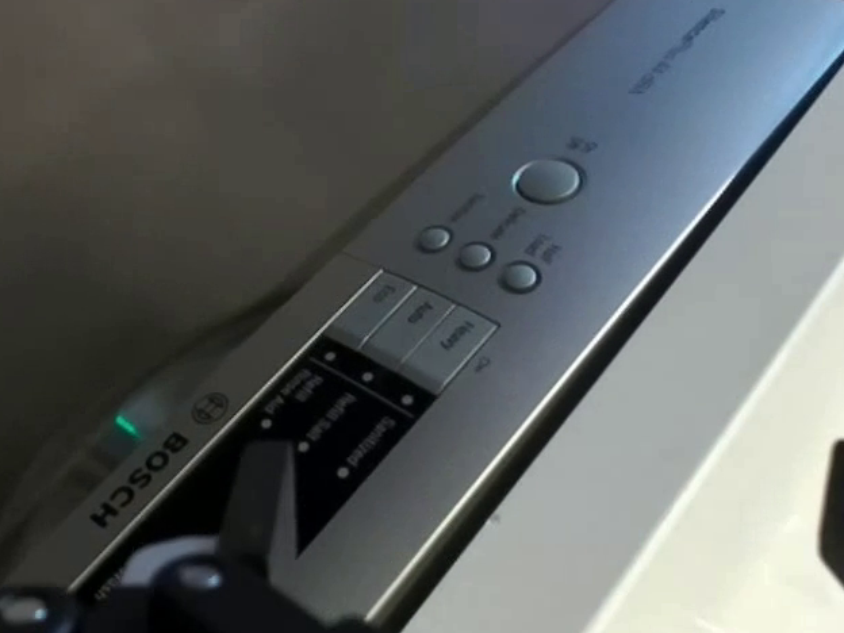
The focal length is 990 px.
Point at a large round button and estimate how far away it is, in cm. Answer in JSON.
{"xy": [548, 180], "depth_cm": 33.0}
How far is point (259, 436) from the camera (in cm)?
28.5
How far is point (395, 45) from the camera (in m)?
0.448
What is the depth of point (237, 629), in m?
0.104
